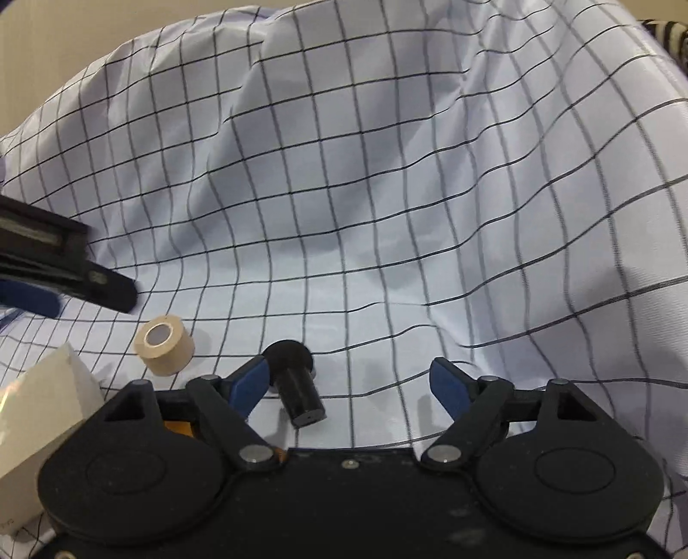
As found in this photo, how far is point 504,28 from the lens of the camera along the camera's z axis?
0.197 metres

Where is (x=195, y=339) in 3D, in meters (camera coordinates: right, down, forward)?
(-0.133, 0.048, 0.249)

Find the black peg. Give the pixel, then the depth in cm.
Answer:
(297, 387), 18.6 cm

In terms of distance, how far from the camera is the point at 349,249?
11.05 inches

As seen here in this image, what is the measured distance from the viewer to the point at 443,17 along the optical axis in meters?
0.191

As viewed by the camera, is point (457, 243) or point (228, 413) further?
point (457, 243)

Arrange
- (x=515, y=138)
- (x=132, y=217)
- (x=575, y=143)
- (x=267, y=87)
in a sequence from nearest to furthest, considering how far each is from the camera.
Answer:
1. (x=575, y=143)
2. (x=515, y=138)
3. (x=267, y=87)
4. (x=132, y=217)

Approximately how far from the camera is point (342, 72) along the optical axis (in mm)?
213

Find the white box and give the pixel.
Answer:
[39, 413]

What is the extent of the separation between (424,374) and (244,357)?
5.32 inches

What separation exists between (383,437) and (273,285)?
17.1cm

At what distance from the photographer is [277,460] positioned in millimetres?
54

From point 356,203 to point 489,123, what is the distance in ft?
0.426

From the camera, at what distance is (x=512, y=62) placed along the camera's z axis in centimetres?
20.1

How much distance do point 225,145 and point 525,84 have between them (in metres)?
0.254

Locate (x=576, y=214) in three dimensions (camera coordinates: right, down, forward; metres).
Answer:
(0.116, -0.035, 0.134)

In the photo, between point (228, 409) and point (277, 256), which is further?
point (277, 256)

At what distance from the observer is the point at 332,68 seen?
0.692 feet

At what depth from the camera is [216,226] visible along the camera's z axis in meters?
0.285
